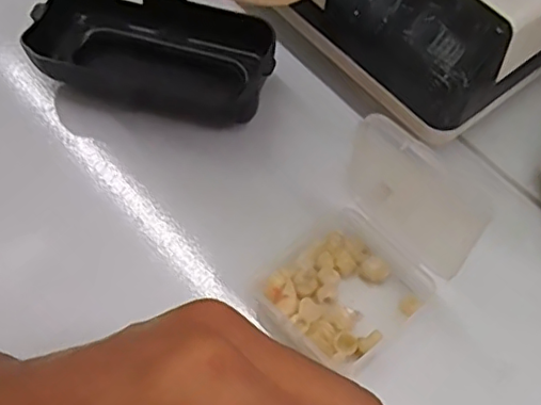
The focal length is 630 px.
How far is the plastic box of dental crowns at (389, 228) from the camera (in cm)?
23.6
